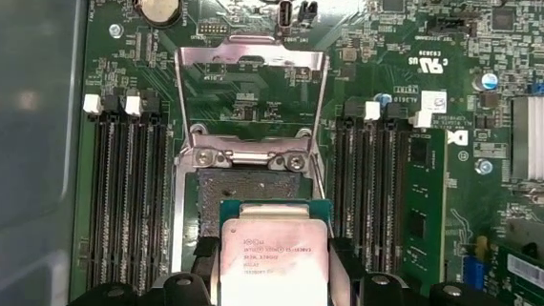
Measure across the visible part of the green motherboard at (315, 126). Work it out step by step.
True size ~ 22.4 cm
Edges: (81, 126), (512, 126)
Size in the image = 512 - 81 = 431 px
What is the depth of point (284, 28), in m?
0.187
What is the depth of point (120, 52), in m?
0.200
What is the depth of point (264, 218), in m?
0.156
